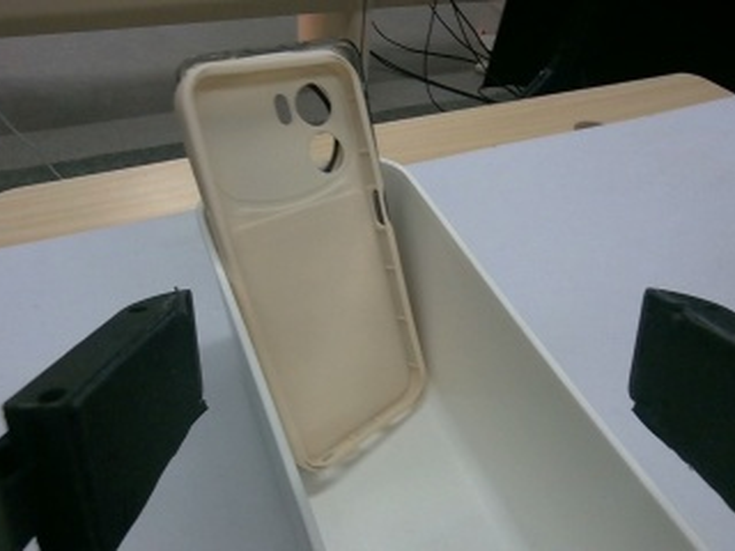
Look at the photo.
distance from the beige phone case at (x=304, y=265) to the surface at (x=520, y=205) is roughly 227 mm
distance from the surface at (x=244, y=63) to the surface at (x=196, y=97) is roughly 23 mm
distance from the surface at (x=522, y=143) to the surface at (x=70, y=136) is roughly 1590 mm
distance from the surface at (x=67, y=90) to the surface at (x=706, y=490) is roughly 2104 mm
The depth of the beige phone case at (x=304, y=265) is 216 mm.
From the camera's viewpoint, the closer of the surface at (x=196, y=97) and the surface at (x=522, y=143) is the surface at (x=196, y=97).
